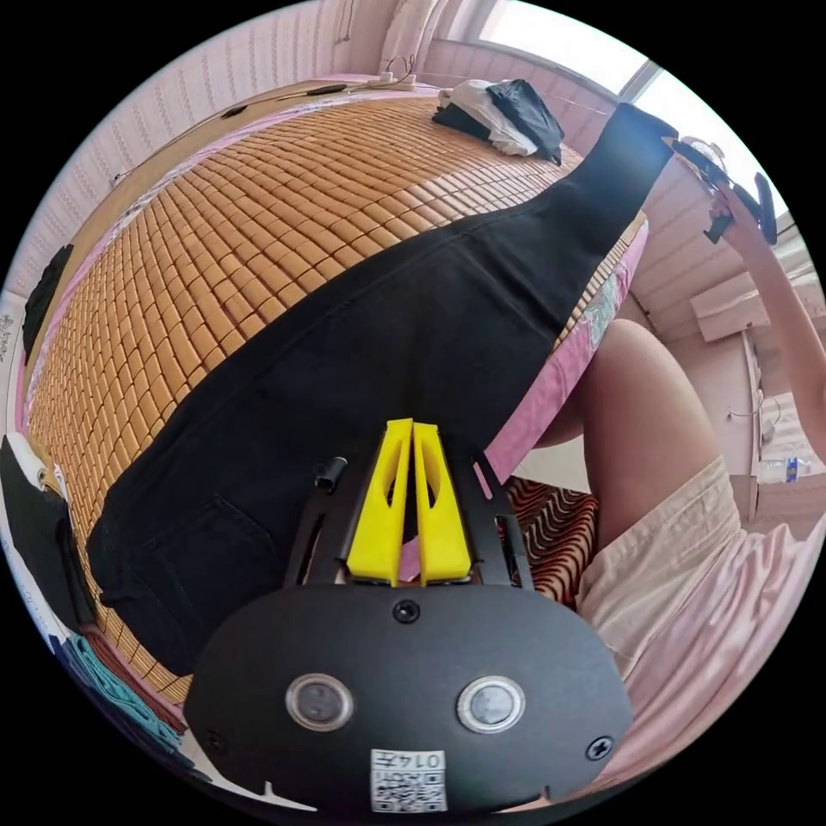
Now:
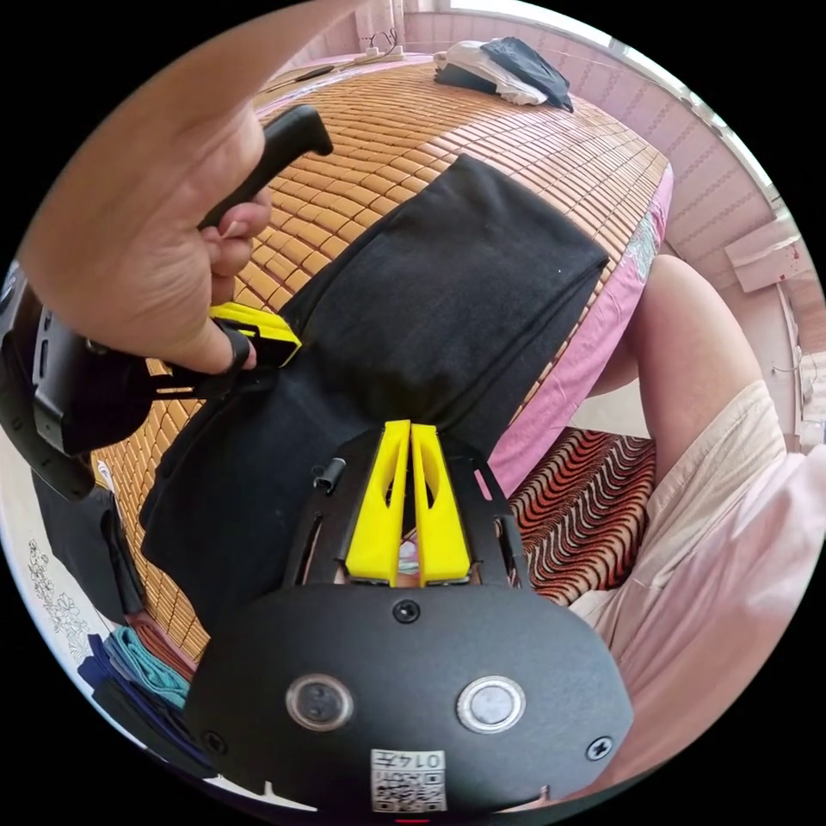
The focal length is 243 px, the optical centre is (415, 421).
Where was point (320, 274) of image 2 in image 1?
[276, 322]
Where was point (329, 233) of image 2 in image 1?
[293, 276]
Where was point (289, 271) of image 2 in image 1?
[249, 311]
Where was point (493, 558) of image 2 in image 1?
on the gripper
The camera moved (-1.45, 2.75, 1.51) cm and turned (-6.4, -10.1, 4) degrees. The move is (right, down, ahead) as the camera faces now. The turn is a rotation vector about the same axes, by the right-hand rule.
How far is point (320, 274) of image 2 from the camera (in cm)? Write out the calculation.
Same point in image 1: (276, 322)
Lens distortion: too large to triangulate
Depth ≈ 18.8 cm
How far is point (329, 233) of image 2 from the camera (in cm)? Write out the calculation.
Same point in image 1: (293, 276)
Lens distortion: too large to triangulate
Depth ≈ 20.4 cm
